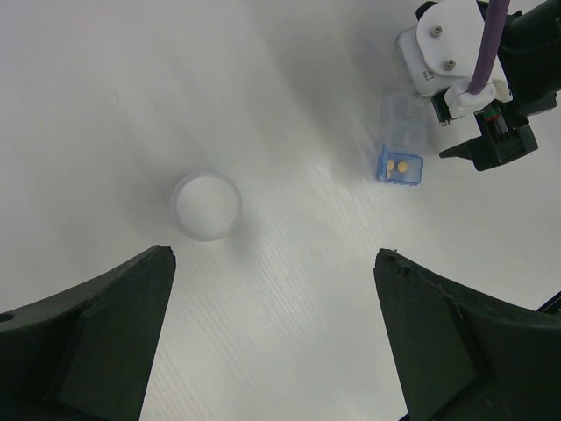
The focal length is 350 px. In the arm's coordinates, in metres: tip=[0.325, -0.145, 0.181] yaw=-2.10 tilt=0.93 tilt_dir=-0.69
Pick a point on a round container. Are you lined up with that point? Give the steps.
Round container: pixel (205, 197)
Going straight down, the gripper lands at: (236, 238)
Error right in the picture ≈ -0.029 m
Error up in the picture ≈ 0.029 m
Picture right, in the arm's axes = (cos(yaw), sin(yaw)) = (cos(-2.10), sin(-2.10)) = (-0.505, -0.863)
Picture up, in the arm's axes = (-sin(yaw), cos(yaw)) = (0.863, -0.505)
Move = error right * picture right + error up * picture up = -0.029 * (-0.505, -0.863) + 0.029 * (0.863, -0.505) = (0.040, 0.010) m
Goal = tip + move = (0.325, -0.145) + (0.040, 0.010) = (0.365, -0.135) m
Distance to move = sqrt(0.040^2 + 0.010^2) = 0.041 m
Lined up (within 0.02 m)? 0.041 >= 0.02, so no
